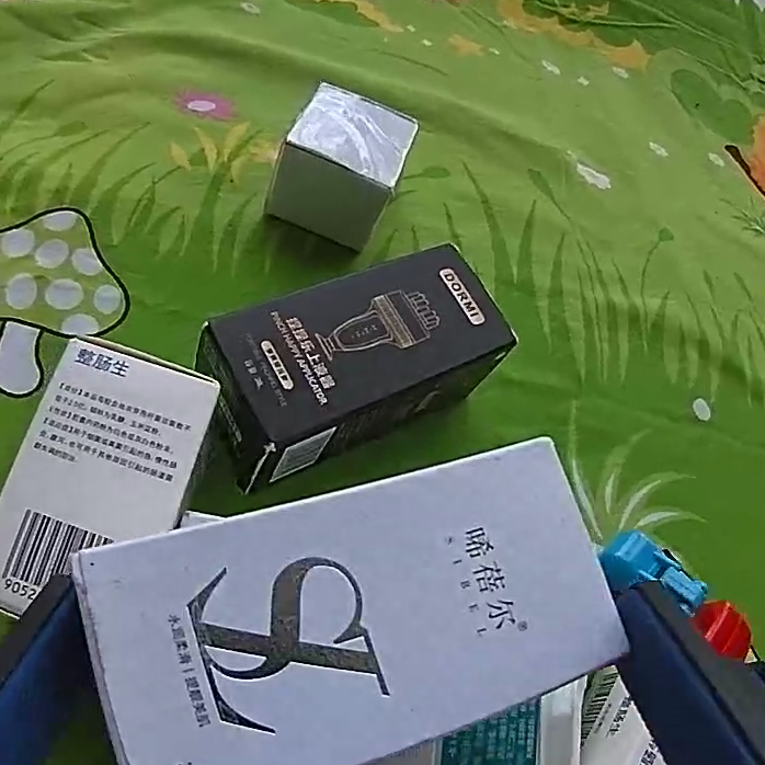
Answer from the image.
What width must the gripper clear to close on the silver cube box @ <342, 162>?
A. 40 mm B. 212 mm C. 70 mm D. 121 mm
A

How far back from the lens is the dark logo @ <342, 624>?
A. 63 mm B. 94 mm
B

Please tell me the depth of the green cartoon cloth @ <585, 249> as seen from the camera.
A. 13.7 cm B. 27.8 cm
B

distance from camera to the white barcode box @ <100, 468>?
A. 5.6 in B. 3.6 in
A

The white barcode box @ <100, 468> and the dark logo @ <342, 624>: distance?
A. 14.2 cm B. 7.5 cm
B

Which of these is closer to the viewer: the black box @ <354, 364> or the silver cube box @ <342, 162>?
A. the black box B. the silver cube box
A

